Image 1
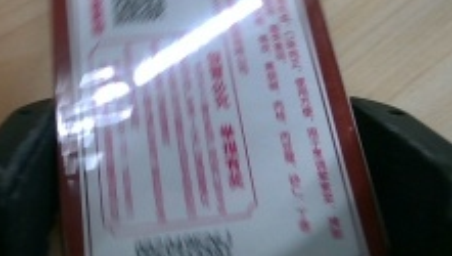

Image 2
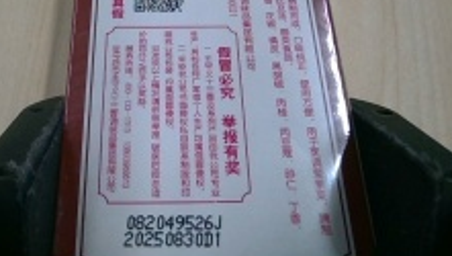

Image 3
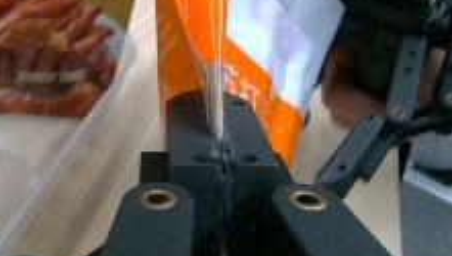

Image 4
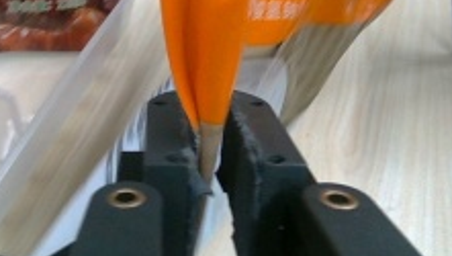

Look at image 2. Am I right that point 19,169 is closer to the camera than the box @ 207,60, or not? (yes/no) yes
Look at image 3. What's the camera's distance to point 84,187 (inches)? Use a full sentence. By my estimate, point 84,187 is 10.4 in from the camera.
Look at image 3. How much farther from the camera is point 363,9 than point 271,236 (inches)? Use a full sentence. With point 271,236 set to zero depth, point 363,9 sits at 5.5 in.
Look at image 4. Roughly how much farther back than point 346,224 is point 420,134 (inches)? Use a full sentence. Relative to point 346,224, point 420,134 is further back by 9.3 in.
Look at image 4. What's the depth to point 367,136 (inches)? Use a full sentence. From the lens, point 367,136 is about 11.4 in away.
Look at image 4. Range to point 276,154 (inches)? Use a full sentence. Looking through the camera, point 276,154 is about 3.3 in away.
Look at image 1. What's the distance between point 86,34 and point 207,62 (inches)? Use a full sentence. Point 207,62 lies at a distance from point 86,34 of about 1.0 in.
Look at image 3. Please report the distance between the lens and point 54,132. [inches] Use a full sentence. Relative to the camera, point 54,132 sits at a depth of 11.1 in.
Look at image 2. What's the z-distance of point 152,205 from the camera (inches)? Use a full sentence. Point 152,205 appears at a camera distance of 2.9 in.
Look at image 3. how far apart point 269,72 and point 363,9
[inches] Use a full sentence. Between point 269,72 and point 363,9, the distance is 3.1 in.
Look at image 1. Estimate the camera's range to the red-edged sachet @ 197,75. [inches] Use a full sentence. The camera is separated from the red-edged sachet @ 197,75 by 3.3 in.
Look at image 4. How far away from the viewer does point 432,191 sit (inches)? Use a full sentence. The depth at point 432,191 is 10.9 in.
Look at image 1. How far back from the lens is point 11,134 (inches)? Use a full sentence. Point 11,134 sits 2.8 in from the camera.
